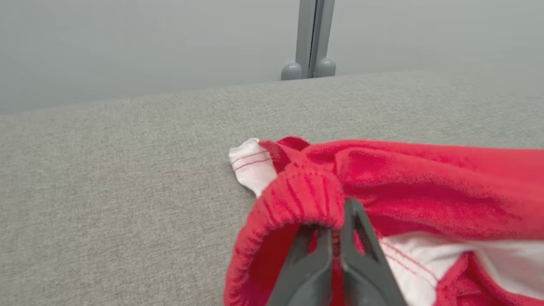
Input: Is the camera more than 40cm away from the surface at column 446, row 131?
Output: no
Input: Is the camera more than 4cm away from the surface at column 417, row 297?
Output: yes
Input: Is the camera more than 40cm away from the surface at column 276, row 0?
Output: yes
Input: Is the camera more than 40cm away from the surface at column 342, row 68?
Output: yes
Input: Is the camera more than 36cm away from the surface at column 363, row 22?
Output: yes
